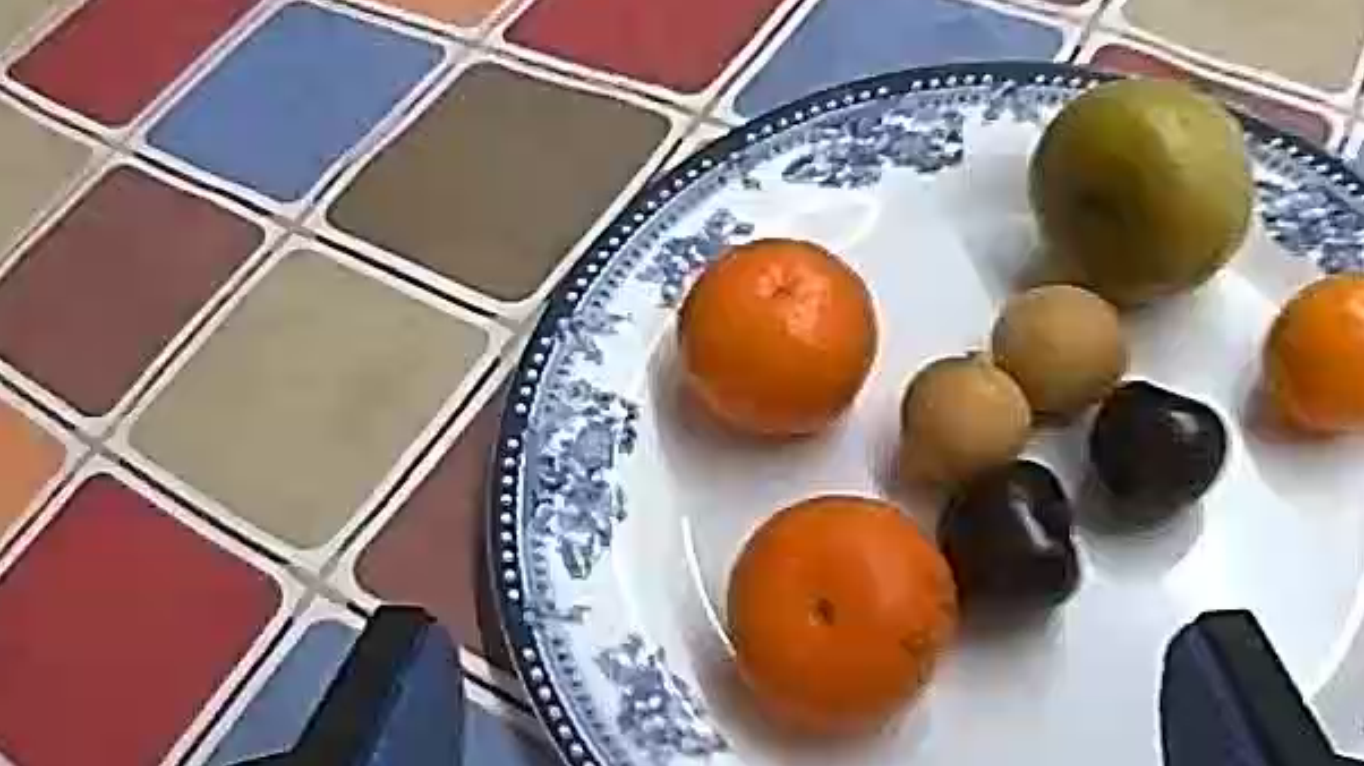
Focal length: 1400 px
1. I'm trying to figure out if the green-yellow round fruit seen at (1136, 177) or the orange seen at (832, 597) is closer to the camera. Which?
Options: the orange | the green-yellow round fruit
the orange
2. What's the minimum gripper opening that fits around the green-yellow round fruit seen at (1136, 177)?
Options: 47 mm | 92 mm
47 mm
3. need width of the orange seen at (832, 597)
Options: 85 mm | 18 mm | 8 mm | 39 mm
39 mm
